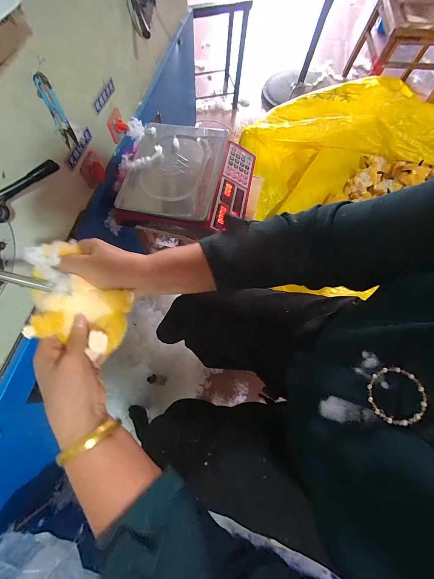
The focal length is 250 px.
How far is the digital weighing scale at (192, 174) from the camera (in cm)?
66.2
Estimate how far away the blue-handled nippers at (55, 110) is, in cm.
42.7
